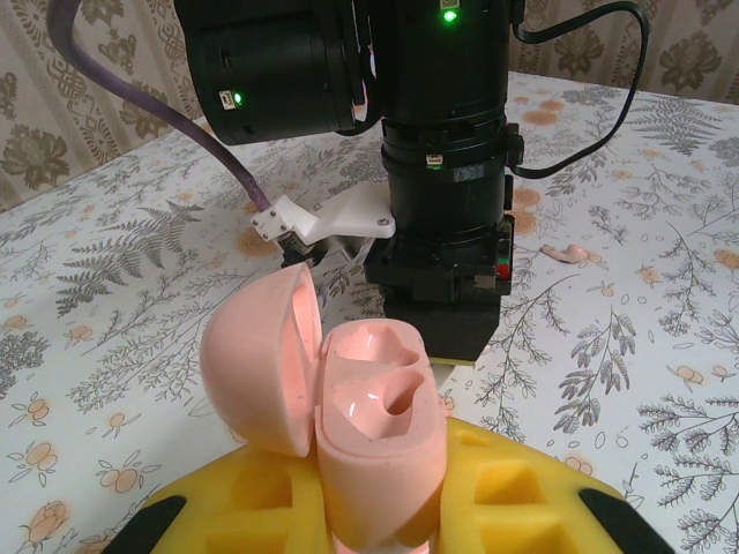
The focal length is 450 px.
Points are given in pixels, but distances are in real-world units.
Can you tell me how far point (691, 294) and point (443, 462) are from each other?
33.0cm

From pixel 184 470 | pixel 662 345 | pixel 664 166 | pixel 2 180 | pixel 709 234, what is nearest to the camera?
pixel 184 470

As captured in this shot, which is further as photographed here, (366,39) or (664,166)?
(664,166)

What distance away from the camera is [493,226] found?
21.8 centimetres

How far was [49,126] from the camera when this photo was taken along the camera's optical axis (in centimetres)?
49.9

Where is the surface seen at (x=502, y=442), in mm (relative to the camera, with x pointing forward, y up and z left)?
(75, -28, -22)

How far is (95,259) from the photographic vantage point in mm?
390

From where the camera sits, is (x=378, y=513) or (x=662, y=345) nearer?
(x=378, y=513)

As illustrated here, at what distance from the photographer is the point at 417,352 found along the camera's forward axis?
88 millimetres

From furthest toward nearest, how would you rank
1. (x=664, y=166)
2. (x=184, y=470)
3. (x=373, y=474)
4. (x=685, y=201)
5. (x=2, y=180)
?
(x=2, y=180) > (x=664, y=166) > (x=685, y=201) > (x=184, y=470) > (x=373, y=474)

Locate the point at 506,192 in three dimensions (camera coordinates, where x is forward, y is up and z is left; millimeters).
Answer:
(243, 46, -72)

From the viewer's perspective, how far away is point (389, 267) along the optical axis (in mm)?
205

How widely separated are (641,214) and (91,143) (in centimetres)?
60.4

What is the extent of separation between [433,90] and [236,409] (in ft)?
0.500

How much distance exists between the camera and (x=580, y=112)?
540 millimetres

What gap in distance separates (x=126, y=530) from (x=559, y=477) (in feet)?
0.194

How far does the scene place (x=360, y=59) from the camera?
177mm

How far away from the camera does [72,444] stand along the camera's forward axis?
261 mm

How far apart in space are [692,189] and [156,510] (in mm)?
486

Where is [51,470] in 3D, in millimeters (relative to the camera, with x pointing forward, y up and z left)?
(251, -109, 181)

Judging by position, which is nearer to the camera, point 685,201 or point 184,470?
point 184,470

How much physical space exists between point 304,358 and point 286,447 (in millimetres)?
17

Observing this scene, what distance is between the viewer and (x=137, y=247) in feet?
1.309
